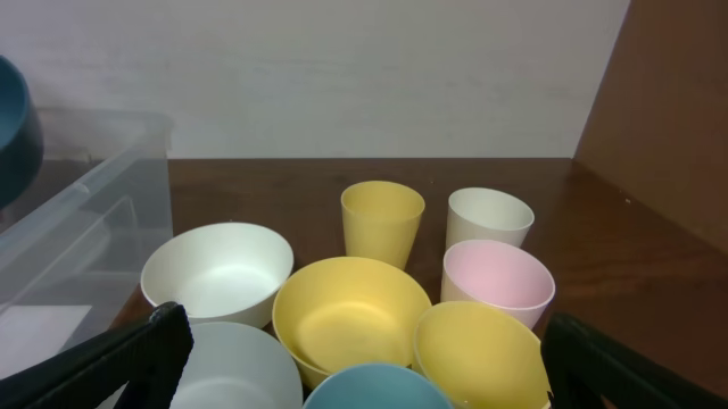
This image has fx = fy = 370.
Where does the pink cup located at (496, 276) sit laterally compared with the fingertips in inches? Tell me briefly. Answer: Looks like 4.4 inches to the right.
What direction, left or right, puts the gripper in line with the yellow bowl located at (349, 306)? Tell me briefly. Answer: The yellow bowl located at (349, 306)? left.
How far should you strafe to line up with the light blue cup located at (372, 385) in inches? Tell me briefly. Answer: Estimate: 0.2 inches to the right.
On which side, left or right, of the fingers is the white bowl located at (218, 270)? Tell me briefly. Answer: Left for the white bowl located at (218, 270).
How far vertically does the light blue cup located at (372, 385) sit from the gripper's forward line, in the gripper's own frame in inches? Tell me briefly. Answer: Target offset 3.8 inches down.
